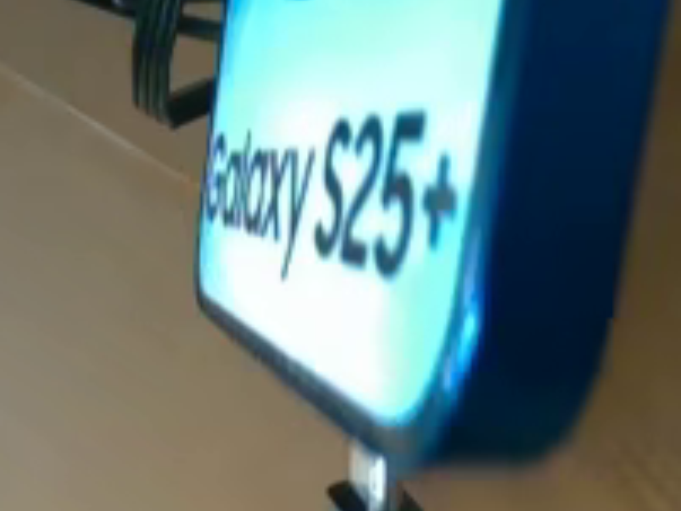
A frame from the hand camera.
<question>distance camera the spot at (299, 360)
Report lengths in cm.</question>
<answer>7.5</answer>
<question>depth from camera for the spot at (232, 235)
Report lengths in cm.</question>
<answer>10.1</answer>
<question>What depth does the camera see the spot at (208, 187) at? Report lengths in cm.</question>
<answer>11.5</answer>
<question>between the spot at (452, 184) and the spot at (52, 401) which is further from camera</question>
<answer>spot at (52, 401)</answer>
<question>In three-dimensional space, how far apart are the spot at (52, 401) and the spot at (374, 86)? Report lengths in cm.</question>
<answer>78.6</answer>
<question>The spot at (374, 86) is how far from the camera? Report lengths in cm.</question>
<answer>6.8</answer>
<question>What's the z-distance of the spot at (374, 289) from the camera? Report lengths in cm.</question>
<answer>6.3</answer>
